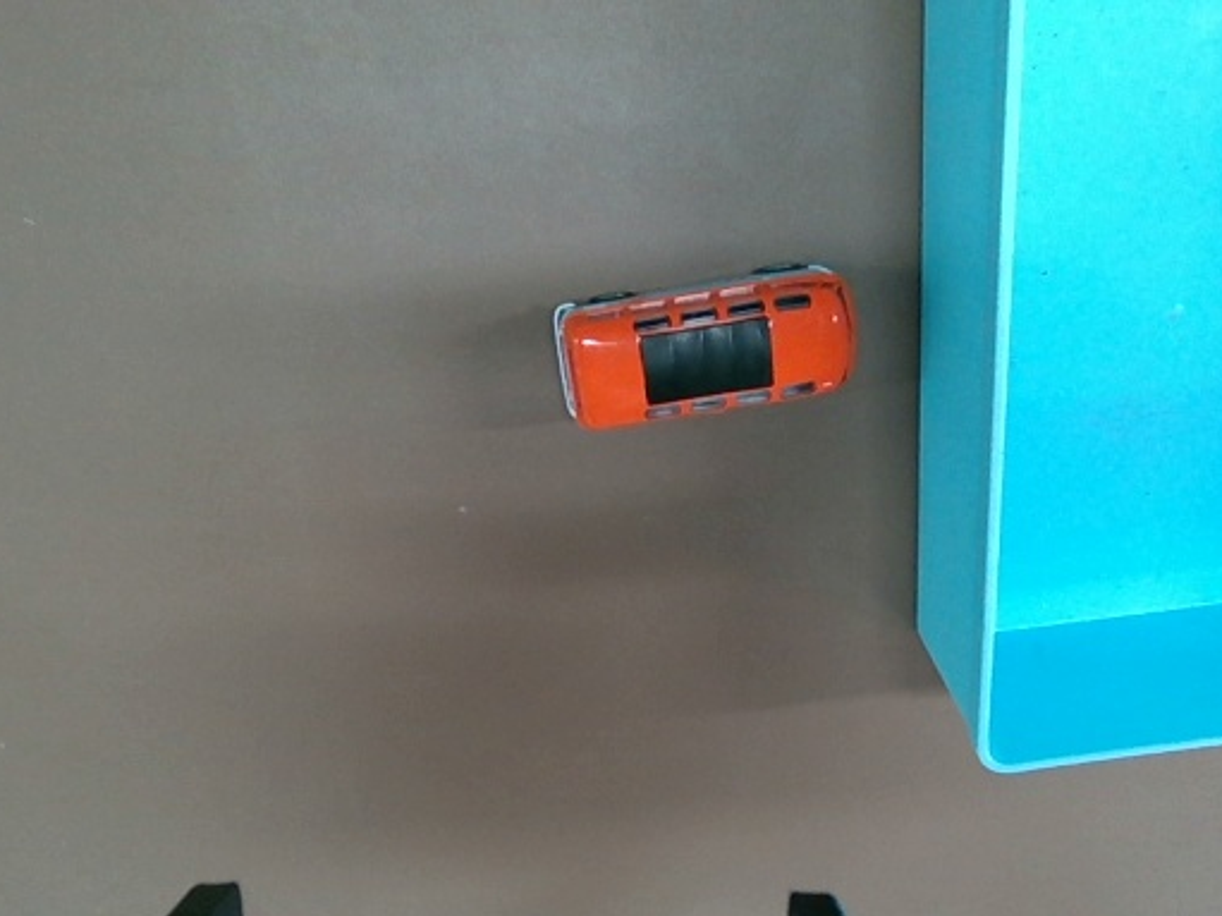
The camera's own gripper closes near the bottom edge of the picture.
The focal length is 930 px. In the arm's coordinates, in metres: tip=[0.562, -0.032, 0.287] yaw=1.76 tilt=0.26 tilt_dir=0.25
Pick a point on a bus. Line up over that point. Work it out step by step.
Bus: at (706, 352)
Where the gripper would land: (544, 476)
Gap right in the picture ~ 0.064 m
Gap up in the picture ~ 0.065 m
Picture right, in the arm's axes = (cos(yaw), sin(yaw)) = (cos(1.76), sin(1.76)) = (-0.188, 0.982)
Picture up, in the arm's axes = (-sin(yaw), cos(yaw)) = (-0.982, -0.188)
Move = gap right * picture right + gap up * picture up = 0.064 * (-0.188, 0.982) + 0.065 * (-0.982, -0.188) = (-0.076, 0.051) m
Goal = tip + move = (0.562, -0.032) + (-0.076, 0.051) = (0.486, 0.019) m
Distance to move = sqrt((-0.076)**2 + 0.051**2) = 0.092 m
Lined up before the move (within 0.02 m)? 0.092 >= 0.02, so no
